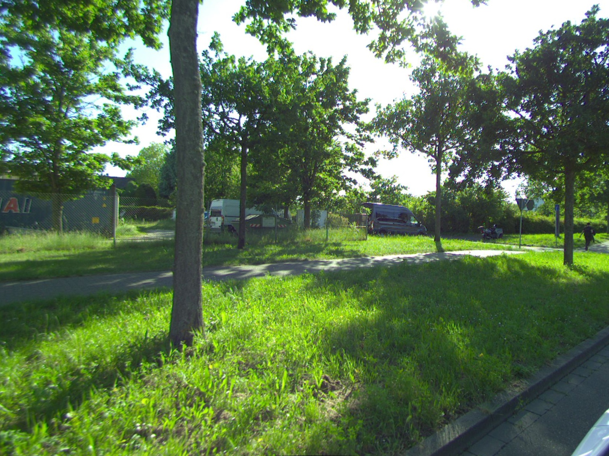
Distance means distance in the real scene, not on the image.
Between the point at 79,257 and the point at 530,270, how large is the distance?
38.7 ft

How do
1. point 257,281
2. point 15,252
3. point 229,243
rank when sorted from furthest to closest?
point 229,243
point 15,252
point 257,281

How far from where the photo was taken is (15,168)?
12.3 metres

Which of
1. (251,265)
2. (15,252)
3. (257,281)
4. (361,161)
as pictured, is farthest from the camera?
(361,161)

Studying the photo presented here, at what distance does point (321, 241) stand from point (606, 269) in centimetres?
1035

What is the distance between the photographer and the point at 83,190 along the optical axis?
14.9 meters

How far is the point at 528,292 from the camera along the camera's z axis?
23.4ft

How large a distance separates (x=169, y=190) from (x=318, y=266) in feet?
193

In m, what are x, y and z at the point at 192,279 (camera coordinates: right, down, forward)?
(-2.18, 0.97, 7.46)

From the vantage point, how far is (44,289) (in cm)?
632

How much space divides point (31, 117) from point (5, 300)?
825 centimetres

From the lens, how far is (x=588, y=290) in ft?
23.6

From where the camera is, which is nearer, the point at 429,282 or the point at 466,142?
the point at 429,282

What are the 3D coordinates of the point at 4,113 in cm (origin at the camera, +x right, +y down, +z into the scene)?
(-1011, -372, 1304)

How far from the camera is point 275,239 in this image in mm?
17766

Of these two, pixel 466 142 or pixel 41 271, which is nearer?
pixel 41 271

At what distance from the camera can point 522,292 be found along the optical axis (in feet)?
23.7

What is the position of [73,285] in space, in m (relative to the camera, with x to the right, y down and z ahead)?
(-4.00, 0.97, 6.70)

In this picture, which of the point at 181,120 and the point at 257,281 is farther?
the point at 257,281

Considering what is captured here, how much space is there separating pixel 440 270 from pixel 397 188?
38.7m

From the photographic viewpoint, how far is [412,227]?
28.9 meters

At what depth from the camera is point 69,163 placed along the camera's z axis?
13999mm

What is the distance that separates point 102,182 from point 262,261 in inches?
2796
